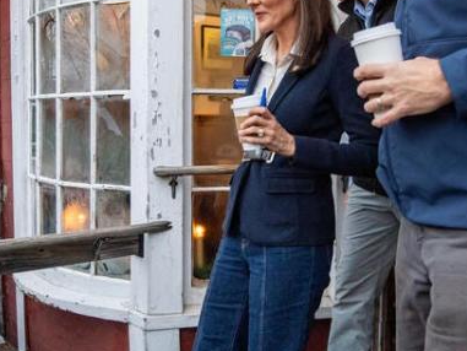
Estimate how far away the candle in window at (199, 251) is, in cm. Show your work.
Edge pixels: (199, 223), (197, 275)
Actual size ≈ 24.2 cm
Apparent size = √((199 - 197)² + (275 - 223)²) = 52 px
Focal length ≈ 690 px
Depth = focal length · actual size / apparent size = 690 · 24.2 / 52 = 321.1 cm
